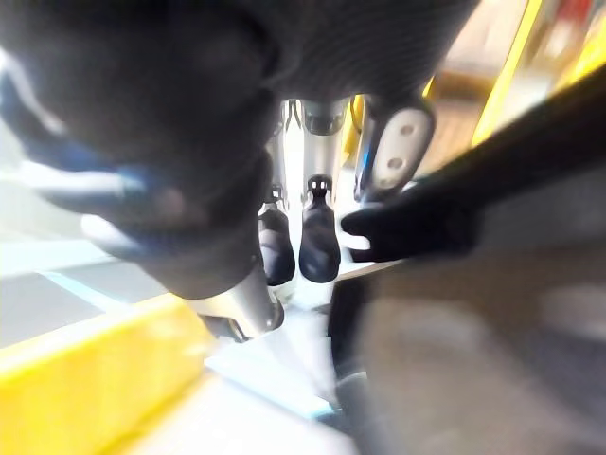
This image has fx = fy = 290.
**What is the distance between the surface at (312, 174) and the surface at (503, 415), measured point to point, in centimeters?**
12 centimeters.

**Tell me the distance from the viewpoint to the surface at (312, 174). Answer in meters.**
0.15 meters.

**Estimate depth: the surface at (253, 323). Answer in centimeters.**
11 centimeters.

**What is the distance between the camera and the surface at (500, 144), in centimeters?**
9 centimeters.

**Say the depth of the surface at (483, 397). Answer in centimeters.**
10 centimeters.

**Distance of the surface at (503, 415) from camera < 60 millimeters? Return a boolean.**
False

